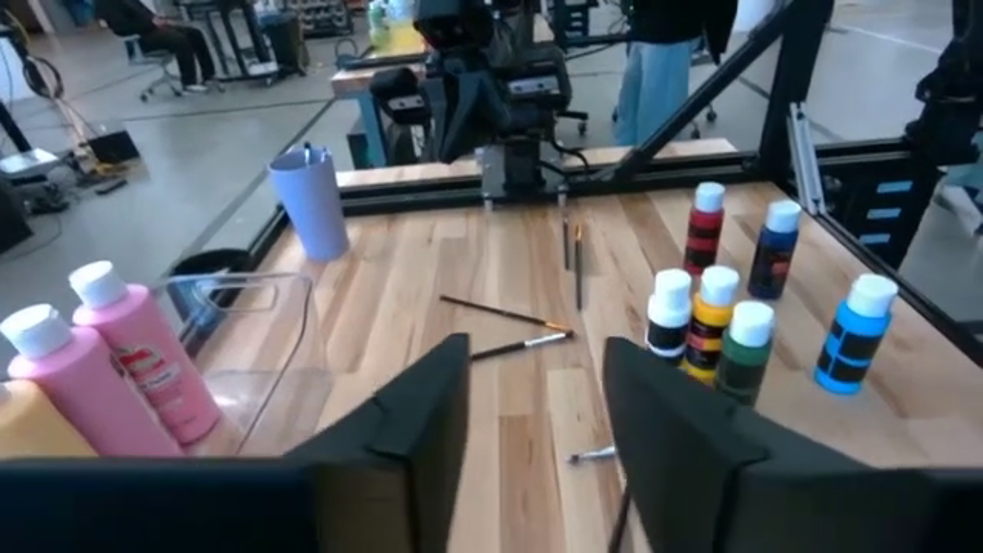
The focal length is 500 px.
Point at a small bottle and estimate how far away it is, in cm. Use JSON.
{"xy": [862, 321], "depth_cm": 36.3}
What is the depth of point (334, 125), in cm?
397.9
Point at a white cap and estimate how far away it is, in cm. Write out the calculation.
Location: (36, 329)
Edges: (25, 309), (47, 353)
Size in pixels = sqrt((47 - 25)^2 + (353 - 309)^2) = 49 px
Real size: about 3.1 cm
Depth = focal length * real size / size in pixels = 500 * 3.1 / 49 = 31.6 cm
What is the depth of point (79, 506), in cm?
3.5
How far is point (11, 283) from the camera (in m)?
2.477
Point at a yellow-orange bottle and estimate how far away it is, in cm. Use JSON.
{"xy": [718, 281], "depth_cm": 38.1}
